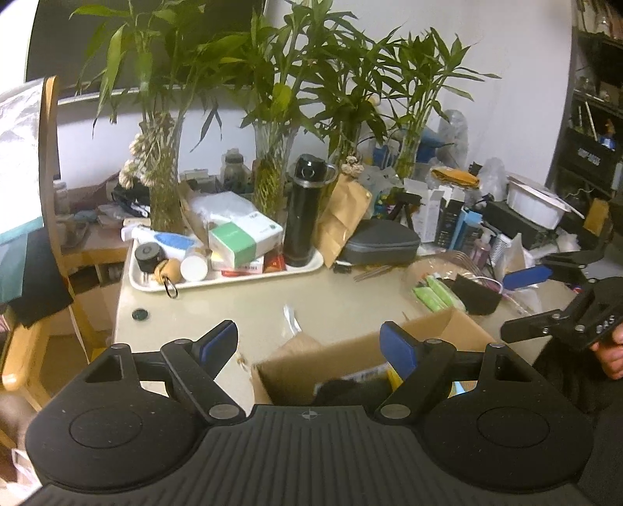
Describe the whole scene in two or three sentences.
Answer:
A cluttered, pale tabletop holds a white tray of small items, an open cardboard box and many packages and bags. Tall leafy green plants stand in glass vases along the back, near a white wall with a dark screen. A black gripper with blue pads fills the foreground, and a hand holds a similar black device at the right.
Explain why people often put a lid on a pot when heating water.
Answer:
A lid keeps heat and steam in, so the water boils faster and uses less energy.
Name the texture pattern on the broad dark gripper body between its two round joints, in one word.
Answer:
Ridged
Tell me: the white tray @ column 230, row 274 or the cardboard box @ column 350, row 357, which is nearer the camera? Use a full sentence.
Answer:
Of the two, the white tray @ column 230, row 274 and the cardboard box @ column 350, row 357, the one nearest the camera is the cardboard box.
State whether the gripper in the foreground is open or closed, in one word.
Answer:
Open
